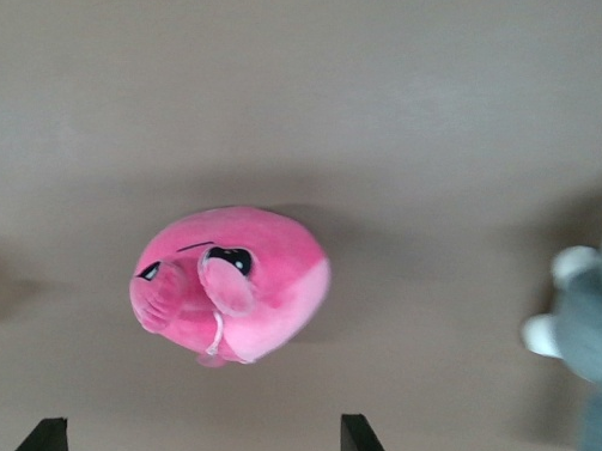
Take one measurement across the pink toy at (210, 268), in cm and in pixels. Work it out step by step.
Real size ≈ 15.2 cm
Endpoints: (157, 236), (302, 325)
Size in the image = sqrt((302 - 157)^2 + (325 - 236)^2) = 170 px
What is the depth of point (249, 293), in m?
0.343
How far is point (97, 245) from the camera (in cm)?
56.1
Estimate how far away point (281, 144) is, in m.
0.482
